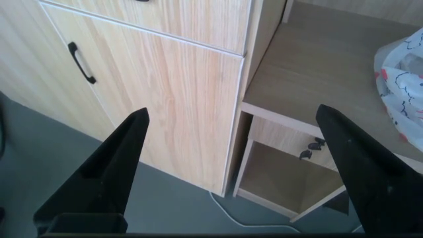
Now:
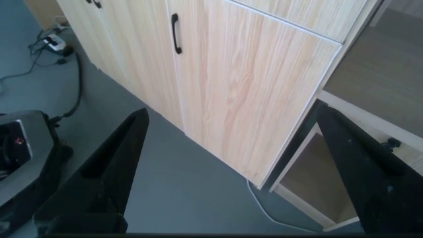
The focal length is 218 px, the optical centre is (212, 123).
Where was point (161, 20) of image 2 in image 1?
[61, 50]
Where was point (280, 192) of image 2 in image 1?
[243, 194]
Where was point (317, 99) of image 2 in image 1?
[242, 111]
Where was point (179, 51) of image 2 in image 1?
[93, 81]
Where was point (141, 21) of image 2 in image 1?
[42, 53]
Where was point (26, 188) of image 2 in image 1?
out of view
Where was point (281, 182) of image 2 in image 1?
[240, 187]
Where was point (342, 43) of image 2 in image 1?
[242, 55]
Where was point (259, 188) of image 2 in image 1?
[222, 195]
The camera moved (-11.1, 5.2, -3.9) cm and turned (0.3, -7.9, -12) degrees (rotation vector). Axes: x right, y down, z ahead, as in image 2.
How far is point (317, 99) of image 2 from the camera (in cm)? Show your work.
Same point in image 1: (242, 111)
Lens distortion: small
With the camera's turn undone = (242, 111) rotated by (-0.3, 7.9, 12) degrees = (275, 122)
Shift in x = 275 - 317 = -42 px
Pixels from centre = 275 - 212 = 63 px
Depth = (focal length × move right - pixels from centre × move ahead) / shift = (218 × (-11.1) - 63 × (-3.9)) / (-42) = (-2419.8 - (-245.7)) / (-42) = -2174.1 / (-42) = 51.8 cm
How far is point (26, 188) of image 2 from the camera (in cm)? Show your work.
Same point in image 1: out of view, so can't triangulate
Depth ≈ 85.3 cm
